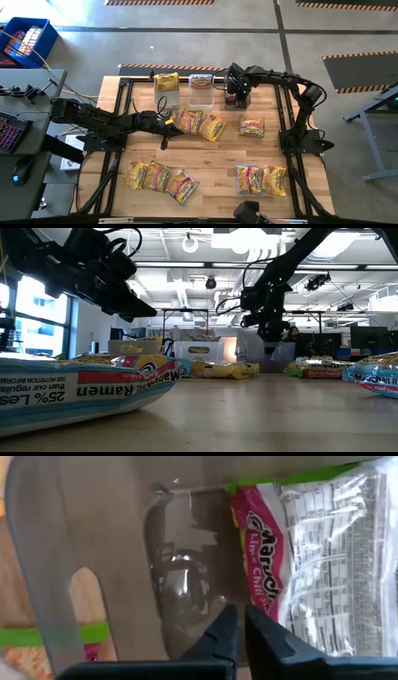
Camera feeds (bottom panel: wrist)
Operator: Please report the left/right offset of the crinkly pink-and-white ramen packet at x=329, y=560 from the gripper. Tell me briefly.
Robot: 4.6 centimeters right, approximately.
Operator: What's the approach distance from the fingertips to the crinkly pink-and-white ramen packet at x=329, y=560? Tell me briefly.
Robot: About 1.8 centimeters.
